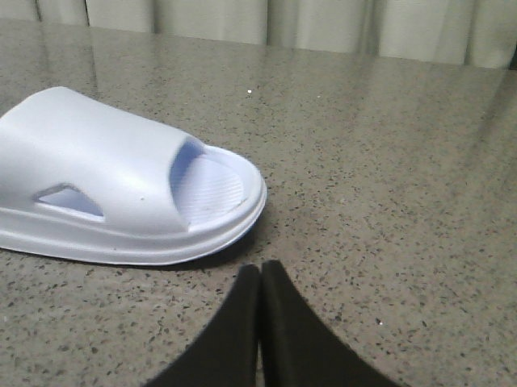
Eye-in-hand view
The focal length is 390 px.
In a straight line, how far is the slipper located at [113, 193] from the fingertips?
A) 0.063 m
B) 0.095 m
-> B
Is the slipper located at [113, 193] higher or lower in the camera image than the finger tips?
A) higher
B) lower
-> A
